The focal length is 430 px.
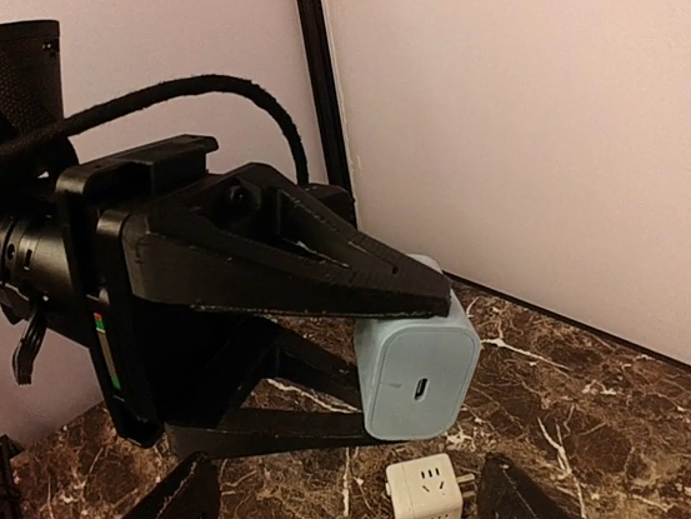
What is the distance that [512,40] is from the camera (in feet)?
1.477

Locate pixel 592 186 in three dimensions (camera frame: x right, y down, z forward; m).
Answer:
(0.303, -0.089, 0.460)

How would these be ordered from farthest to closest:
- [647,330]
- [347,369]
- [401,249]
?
1. [401,249]
2. [647,330]
3. [347,369]

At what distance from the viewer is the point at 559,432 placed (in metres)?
0.396

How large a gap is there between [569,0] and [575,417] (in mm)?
465

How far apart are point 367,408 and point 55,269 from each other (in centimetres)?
10.9

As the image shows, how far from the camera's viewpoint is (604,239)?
1.566 ft

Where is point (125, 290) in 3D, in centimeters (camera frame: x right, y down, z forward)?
(-5.6, 0.8, 9.9)

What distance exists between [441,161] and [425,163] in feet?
0.108

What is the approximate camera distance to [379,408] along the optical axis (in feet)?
0.370

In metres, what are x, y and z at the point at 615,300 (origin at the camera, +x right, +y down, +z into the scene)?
(0.362, 0.055, 0.496)

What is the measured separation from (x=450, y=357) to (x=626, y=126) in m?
0.445

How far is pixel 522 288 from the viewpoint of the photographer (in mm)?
607

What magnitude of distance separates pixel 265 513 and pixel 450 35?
610 mm

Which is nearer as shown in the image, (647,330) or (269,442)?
(269,442)

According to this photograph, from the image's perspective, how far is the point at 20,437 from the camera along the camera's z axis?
0.492 meters

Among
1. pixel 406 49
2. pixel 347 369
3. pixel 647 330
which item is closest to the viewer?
pixel 347 369

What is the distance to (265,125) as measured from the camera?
677mm

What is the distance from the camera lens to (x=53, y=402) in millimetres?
524

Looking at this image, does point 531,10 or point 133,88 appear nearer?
point 531,10

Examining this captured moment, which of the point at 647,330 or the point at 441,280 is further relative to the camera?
the point at 647,330

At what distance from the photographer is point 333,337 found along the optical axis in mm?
595
